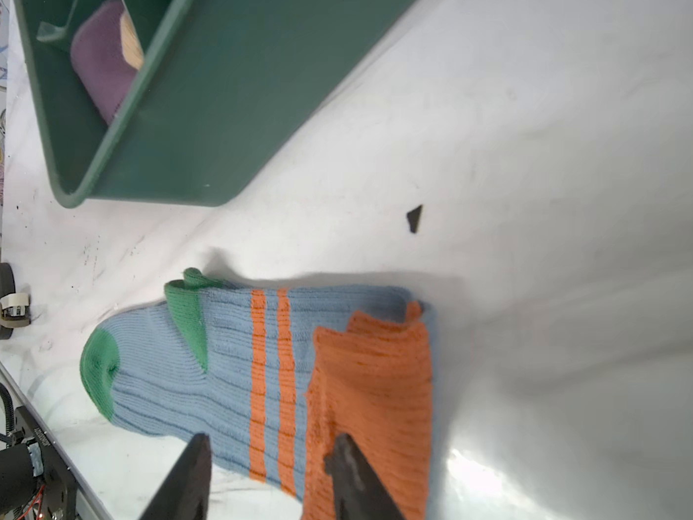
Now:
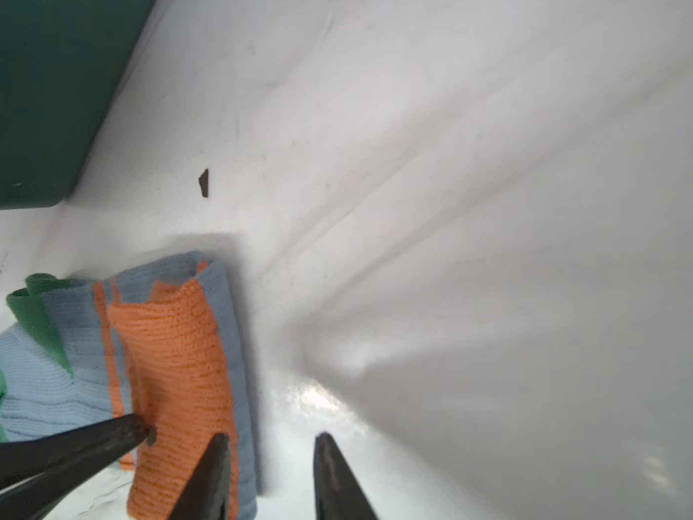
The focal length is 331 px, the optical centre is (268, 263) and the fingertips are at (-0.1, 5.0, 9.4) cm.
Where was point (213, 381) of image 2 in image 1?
[417, 429]
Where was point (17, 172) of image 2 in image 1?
[209, 176]
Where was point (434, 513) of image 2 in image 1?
out of view
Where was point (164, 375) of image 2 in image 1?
[361, 409]
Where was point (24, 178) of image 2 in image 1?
[213, 181]
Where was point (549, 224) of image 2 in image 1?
out of view
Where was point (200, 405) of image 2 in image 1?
[396, 449]
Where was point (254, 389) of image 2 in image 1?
[441, 442]
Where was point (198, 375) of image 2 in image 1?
[403, 419]
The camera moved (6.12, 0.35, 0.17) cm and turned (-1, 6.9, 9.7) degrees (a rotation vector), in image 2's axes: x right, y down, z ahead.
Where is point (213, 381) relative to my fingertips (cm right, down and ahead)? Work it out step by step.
In image 1: (417, 429)
Lens distortion: small
Without the rotation = (417, 429) rotated by (1, -6.9, -9.7) degrees = (394, 391)
Disparity in x = 394 - 213 = 181 px
Pixels from centre = 394 - 268 = 126 px
Depth = (focal length * move right - pixels from centre * move ahead) / disparity = (331 * 6.12 - 126 * 0.17) / 181 = (2025.72 - 21.42) / 181 = 2004.3 / 181 = 11.1 cm
Right of the camera: about -1.9 cm
Down from the camera: about 3.7 cm
From the fingertips = (right, down, depth) - fingertips = (-1.9, 3.7, 11.1) - (-0.1, 5.0, 9.4) = (-1.8, -1.3, 1.7) cm
Between the fingers? no
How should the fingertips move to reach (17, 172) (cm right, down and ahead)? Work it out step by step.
In image 1: (209, 176)
Lens distortion: small
Without the rotation = (209, 176) rotated by (1, -6.9, -9.7) degrees = (152, 182)
Disparity in x = 152 - 17 = 135 px
Pixels from centre = 152 - 268 = -116 px
Depth = (focal length * move right - pixels from centre * move ahead) / disparity = (331 * 6.12 - (-116) * 0.17) / 135 = (2025.72 - (-19.72)) / 135 = 2045.44 / 135 = 15.2 cm
Right of the camera: about -11.6 cm
Down from the camera: about -3.9 cm
From the fingertips = (right, down, depth) - fingertips = (-11.6, -3.9, 15.2) - (-0.1, 5.0, 9.4) = (-11.5, -8.9, 5.8) cm
Between the fingers? no
